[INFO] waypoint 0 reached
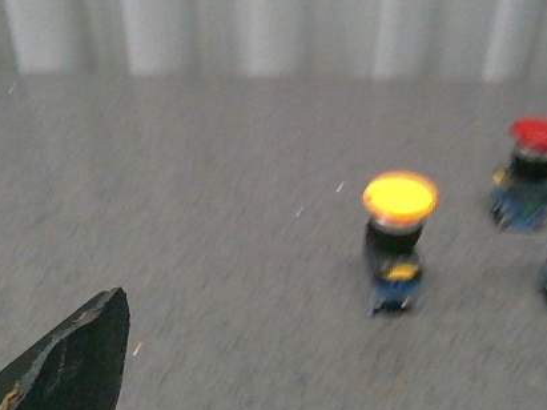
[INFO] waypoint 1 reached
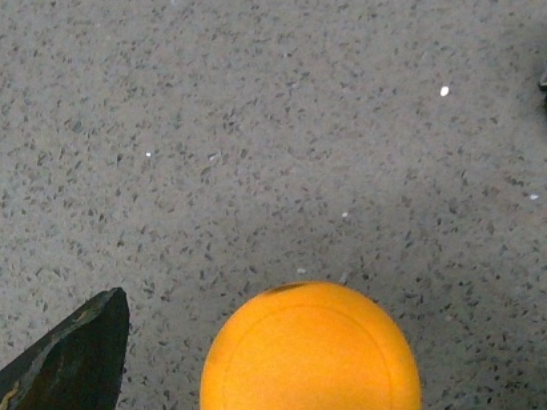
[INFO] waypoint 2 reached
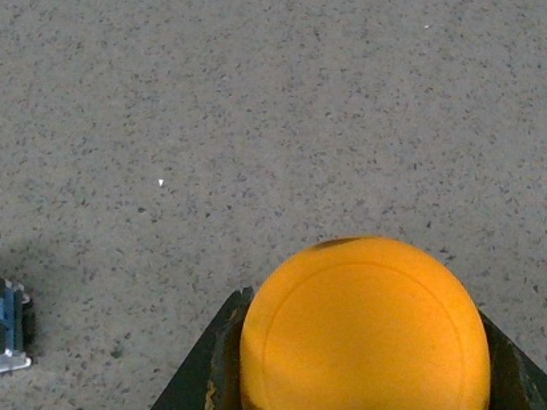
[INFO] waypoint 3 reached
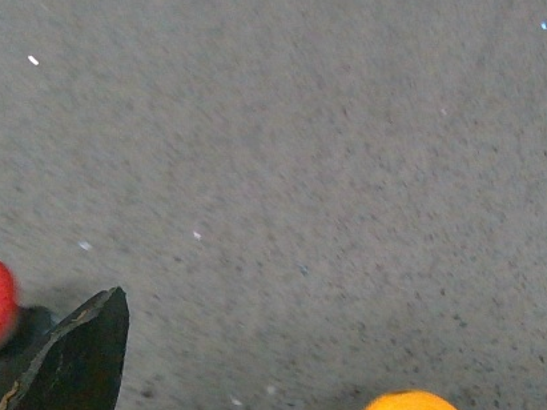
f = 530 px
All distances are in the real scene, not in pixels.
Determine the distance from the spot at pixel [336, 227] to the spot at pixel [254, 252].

About 1.8 inches.

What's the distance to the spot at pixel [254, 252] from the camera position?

Close to 10.6 inches.

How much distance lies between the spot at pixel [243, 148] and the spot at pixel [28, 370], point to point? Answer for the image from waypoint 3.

Just about 9.6 inches.

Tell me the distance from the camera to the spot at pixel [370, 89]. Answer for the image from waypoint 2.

The depth is 11.1 inches.

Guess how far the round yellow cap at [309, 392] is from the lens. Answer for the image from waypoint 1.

Around 3.5 inches.

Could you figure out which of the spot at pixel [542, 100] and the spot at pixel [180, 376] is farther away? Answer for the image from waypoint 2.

Probably the spot at pixel [542, 100].

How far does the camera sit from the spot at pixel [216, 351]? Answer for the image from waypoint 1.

The depth is 3.8 inches.

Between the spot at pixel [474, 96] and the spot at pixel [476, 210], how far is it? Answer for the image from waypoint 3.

Roughly 3.8 inches.

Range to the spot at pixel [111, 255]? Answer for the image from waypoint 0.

The depth is 14.3 inches.

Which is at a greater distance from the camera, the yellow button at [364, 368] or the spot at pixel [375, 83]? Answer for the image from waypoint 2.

That's the spot at pixel [375, 83].

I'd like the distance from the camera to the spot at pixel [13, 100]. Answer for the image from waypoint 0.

Looks like 24.3 inches.

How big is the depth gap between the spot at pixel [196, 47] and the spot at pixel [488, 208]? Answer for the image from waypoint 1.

Looks like 1.7 inches.

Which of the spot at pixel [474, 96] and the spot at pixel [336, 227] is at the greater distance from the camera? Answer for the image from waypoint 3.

That would be the spot at pixel [474, 96].

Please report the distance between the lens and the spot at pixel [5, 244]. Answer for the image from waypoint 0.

Roughly 14.8 inches.

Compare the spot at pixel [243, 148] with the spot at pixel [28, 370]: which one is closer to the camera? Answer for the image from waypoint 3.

Looks like the spot at pixel [28, 370].

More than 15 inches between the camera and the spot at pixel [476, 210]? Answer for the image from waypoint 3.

No

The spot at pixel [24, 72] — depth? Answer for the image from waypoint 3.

The camera is 13.7 inches from the spot at pixel [24, 72].

